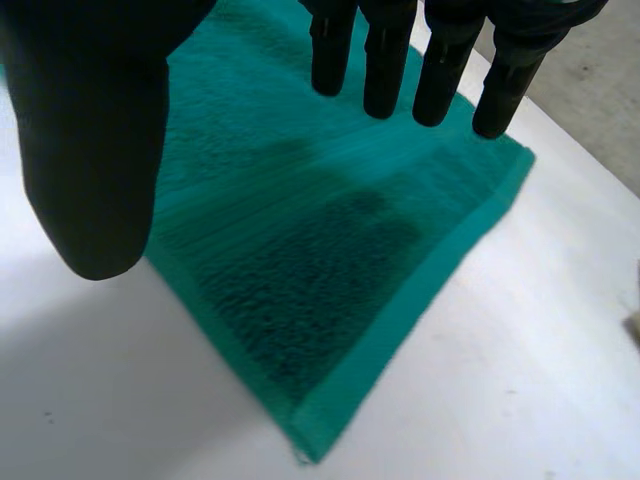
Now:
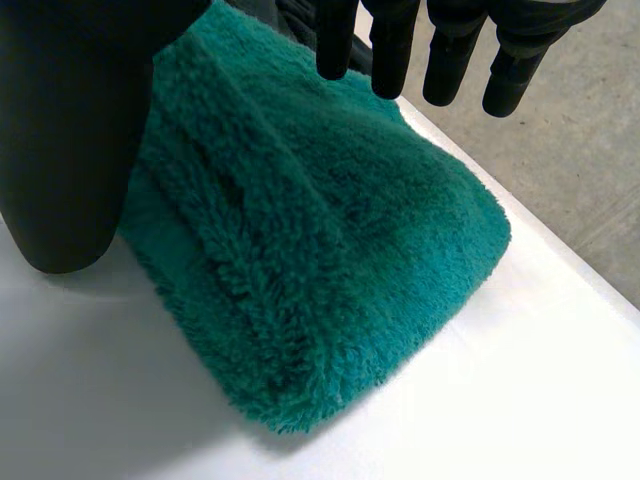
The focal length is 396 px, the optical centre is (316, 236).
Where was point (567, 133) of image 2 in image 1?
out of view
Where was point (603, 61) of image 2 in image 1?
out of view
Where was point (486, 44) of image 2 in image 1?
out of view
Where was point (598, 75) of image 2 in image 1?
out of view
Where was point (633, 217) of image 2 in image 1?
out of view
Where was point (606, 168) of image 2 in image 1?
out of view
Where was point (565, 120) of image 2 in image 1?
out of view
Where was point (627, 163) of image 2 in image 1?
out of view
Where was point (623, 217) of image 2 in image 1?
out of view
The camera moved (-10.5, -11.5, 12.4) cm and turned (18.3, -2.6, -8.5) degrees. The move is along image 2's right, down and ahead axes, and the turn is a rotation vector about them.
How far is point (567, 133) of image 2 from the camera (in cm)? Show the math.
Match in image 1: out of view, so can't triangulate
Depth ≈ 62.8 cm
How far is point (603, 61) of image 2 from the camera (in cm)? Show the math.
Match in image 1: out of view, so can't triangulate
Depth ≈ 59.8 cm
